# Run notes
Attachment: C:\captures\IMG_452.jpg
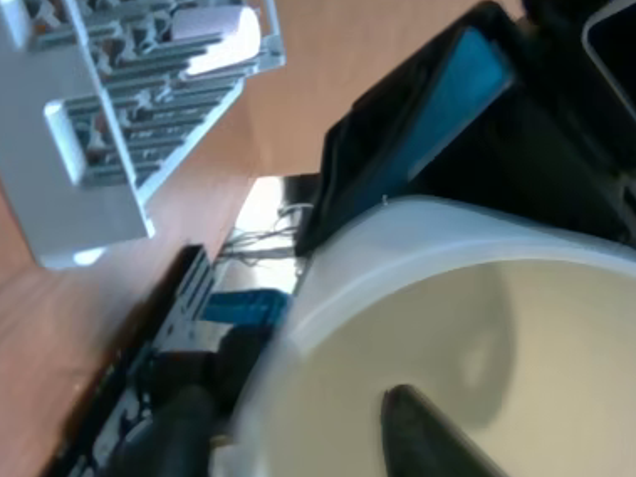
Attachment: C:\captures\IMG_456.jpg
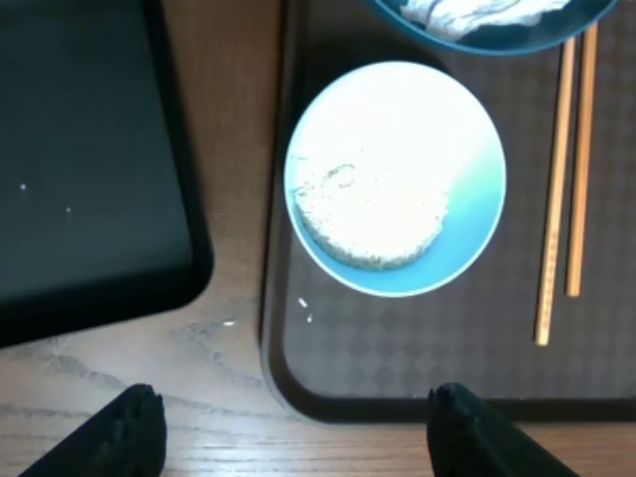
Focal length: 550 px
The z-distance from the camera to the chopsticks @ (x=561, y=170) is 35.0 centimetres.
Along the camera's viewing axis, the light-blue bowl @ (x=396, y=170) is 31.4 centimetres out.
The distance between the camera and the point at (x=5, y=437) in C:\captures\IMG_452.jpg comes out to 36.9 centimetres.
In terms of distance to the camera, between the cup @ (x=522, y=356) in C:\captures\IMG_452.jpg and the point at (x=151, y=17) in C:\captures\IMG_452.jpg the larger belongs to the point at (x=151, y=17) in C:\captures\IMG_452.jpg.
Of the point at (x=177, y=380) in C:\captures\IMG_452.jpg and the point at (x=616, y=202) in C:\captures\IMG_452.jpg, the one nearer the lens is the point at (x=616, y=202) in C:\captures\IMG_452.jpg.
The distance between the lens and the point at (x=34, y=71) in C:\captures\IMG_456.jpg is 27.5 centimetres.
